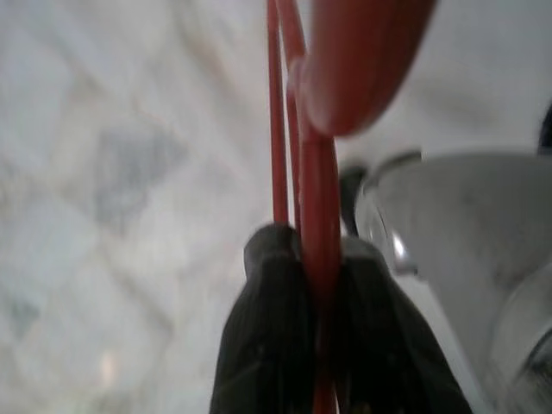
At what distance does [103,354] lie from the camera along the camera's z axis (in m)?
0.822

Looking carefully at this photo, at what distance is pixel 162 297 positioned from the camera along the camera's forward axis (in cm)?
72.9

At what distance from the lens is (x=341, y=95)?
74 millimetres

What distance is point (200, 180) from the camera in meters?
0.646

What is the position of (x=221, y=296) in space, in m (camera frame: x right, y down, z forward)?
(-0.120, 0.182, 0.699)

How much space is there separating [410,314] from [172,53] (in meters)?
0.636

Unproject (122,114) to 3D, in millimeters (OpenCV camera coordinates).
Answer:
(-290, -166, 636)

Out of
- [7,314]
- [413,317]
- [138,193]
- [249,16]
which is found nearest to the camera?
[413,317]

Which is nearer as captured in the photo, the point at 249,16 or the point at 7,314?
the point at 249,16

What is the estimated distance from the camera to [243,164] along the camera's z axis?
627mm

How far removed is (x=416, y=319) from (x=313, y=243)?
25mm

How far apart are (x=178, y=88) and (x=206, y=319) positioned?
456 millimetres

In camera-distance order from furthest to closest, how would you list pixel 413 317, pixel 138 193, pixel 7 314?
pixel 7 314, pixel 138 193, pixel 413 317

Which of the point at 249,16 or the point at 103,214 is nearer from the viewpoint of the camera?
the point at 249,16

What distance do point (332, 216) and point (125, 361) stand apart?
0.904 m

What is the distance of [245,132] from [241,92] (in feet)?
0.218

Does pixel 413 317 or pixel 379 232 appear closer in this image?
pixel 413 317

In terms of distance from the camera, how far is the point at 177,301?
0.724 metres

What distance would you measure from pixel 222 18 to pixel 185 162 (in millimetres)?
251

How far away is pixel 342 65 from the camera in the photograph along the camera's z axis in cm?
6.9

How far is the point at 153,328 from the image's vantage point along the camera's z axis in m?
0.760

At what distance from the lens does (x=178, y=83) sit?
1.994 ft

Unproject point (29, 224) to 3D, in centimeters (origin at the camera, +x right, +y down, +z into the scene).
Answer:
(-55.1, 4.3, 75.8)
